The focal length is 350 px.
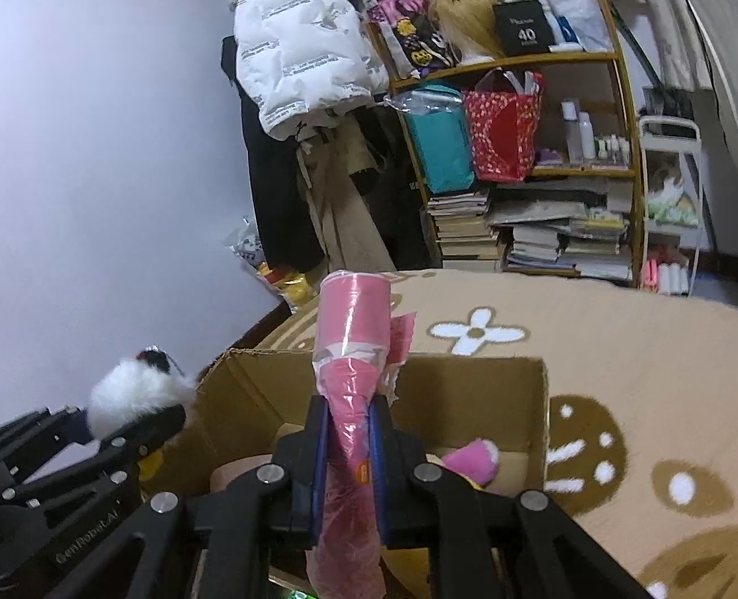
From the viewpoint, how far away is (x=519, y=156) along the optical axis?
2.635ft

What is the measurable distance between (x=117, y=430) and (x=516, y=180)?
966 mm

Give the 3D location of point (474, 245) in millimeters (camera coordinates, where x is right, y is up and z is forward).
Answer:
(341, 176, 1077)

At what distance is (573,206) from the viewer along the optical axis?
0.890 meters

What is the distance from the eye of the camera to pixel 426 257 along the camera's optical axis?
3.993 feet

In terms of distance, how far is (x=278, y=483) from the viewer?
0.068 metres

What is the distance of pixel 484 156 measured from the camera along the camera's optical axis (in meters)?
0.853

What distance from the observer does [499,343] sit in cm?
35.6

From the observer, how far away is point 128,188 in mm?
871

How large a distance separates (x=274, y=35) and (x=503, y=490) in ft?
3.215

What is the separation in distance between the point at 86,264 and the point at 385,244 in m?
0.993

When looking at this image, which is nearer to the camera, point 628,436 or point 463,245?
point 628,436

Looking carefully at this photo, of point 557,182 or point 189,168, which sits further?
point 189,168

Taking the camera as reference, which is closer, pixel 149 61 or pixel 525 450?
pixel 525 450

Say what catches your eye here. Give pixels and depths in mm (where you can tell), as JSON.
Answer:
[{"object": "pink toy", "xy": [469, 459], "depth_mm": 200}, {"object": "pink plastic-wrapped roll", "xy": [351, 388], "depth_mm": 107}, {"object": "tan patterned rug", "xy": [658, 394]}, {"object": "cardboard box", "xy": [483, 394], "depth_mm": 206}]

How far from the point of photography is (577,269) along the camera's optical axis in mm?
937

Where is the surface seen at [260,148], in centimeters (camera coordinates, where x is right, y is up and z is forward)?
(-32.7, 47.2, 96.6)

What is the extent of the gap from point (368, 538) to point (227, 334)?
1259 millimetres
